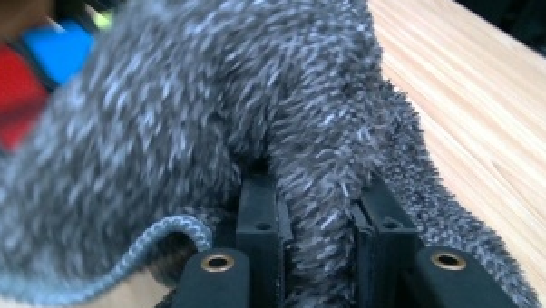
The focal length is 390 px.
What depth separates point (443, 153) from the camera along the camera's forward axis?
0.969 feet

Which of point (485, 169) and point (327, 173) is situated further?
point (485, 169)

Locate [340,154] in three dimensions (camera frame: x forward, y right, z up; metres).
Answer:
(0.090, 0.015, 0.000)

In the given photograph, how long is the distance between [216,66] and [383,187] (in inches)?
1.84

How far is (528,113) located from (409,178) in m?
0.29

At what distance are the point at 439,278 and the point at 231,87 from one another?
0.06 m

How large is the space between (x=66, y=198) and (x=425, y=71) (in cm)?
34.6

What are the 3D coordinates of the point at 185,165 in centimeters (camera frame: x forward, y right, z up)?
(8.7, -1.9, -0.3)

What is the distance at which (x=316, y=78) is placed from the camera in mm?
94

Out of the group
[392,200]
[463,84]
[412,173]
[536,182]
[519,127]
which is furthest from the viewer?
[463,84]

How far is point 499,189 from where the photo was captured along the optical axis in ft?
0.90

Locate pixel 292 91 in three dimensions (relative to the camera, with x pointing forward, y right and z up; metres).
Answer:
(0.093, 0.005, 0.015)

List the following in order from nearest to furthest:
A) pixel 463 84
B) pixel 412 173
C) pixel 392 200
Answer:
pixel 392 200 → pixel 412 173 → pixel 463 84

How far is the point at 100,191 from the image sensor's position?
83 mm

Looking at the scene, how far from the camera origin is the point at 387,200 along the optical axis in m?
0.08

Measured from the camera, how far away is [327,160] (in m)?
0.09

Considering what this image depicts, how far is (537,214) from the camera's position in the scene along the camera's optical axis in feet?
0.86

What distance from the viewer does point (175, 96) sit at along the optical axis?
0.09 meters

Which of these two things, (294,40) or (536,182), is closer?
(294,40)

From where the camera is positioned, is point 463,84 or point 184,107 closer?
point 184,107

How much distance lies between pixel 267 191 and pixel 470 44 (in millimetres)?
407

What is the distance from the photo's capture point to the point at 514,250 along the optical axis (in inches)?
9.49

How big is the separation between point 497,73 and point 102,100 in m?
0.40
